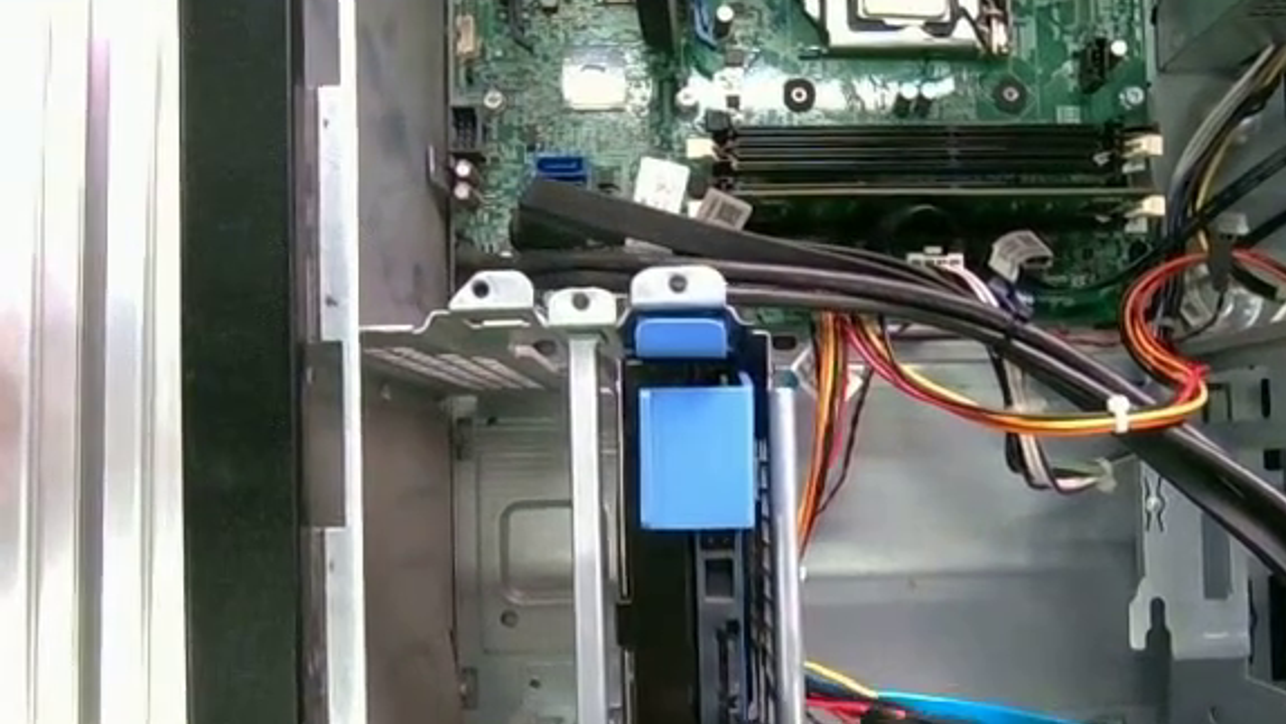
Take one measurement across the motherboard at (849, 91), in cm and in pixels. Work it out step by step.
Physical size ~ 24.3 cm
Edges: (451, 91), (1145, 91)
Size in the image = 1145 - 451 = 694 px
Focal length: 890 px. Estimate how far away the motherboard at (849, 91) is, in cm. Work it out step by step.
Depth = focal length * physical size / size in the image = 890 * 24.3 / 694 = 31.2 cm
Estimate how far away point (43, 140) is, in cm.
31.8
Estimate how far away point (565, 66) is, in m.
0.30
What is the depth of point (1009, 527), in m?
0.32
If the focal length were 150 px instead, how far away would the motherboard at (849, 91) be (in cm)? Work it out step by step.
Depth = focal length * physical size / size in the image = 150 * 24.3 / 694 = 5.3 cm
